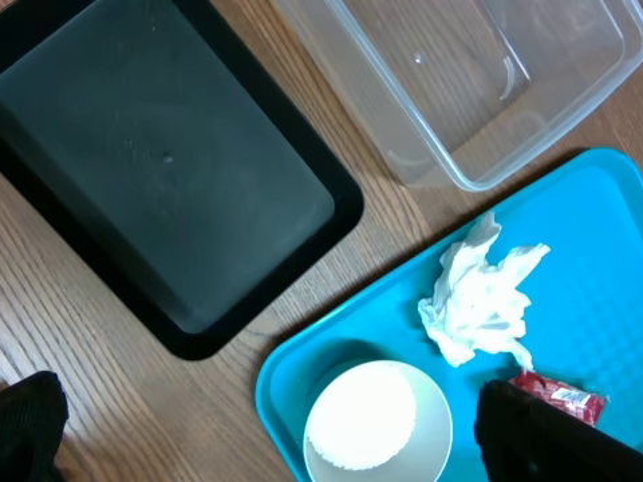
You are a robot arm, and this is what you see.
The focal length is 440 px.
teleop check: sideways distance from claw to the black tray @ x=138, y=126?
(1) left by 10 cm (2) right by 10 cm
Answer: (1) left by 10 cm
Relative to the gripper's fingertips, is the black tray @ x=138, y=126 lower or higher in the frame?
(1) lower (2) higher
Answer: (2) higher
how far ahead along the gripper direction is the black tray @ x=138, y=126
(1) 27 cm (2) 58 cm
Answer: (1) 27 cm
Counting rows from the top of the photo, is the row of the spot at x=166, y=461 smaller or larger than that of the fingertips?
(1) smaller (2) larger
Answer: (2) larger
